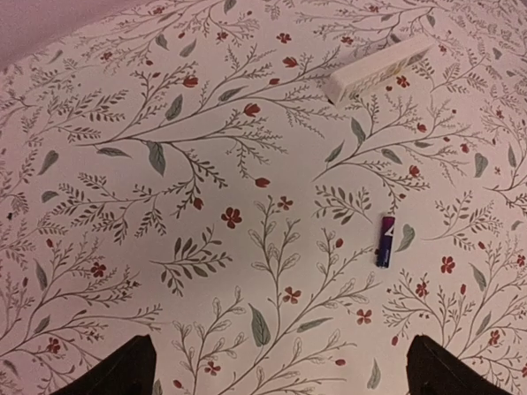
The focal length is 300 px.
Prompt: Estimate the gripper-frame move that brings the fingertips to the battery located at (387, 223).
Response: 9.0 cm to the right, 3.1 cm down, 15.4 cm forward

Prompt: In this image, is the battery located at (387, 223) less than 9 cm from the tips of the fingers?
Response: Nope

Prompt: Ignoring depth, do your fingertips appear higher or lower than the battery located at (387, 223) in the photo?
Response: Lower

